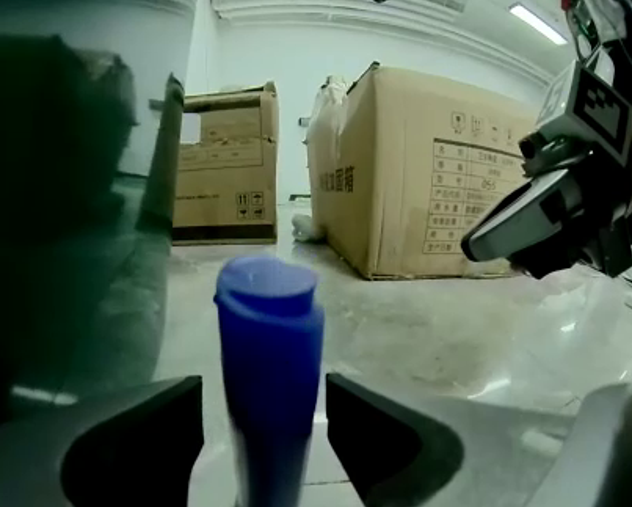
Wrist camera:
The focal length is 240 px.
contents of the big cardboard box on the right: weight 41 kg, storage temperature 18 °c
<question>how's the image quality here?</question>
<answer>it's a bit soft and has wide-angle distortion, but the main things are still easy to make out.</answer>
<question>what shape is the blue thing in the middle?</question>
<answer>it's roughly a tall cylinder with a narrower rounded top.</answer>
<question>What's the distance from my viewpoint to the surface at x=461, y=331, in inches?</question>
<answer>13.3</answer>
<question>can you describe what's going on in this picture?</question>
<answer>a blue cylindrical object stands upright between two dark gripper fingers, above a shiny pale floor. two cardboard boxes sit in the background against a white wall, and part of another robotic device pokes in from the right. a big dark green shape fills the left side.</answer>
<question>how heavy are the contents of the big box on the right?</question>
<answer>41 kg</answer>
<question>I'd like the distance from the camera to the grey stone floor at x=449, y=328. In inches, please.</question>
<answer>13.6</answer>
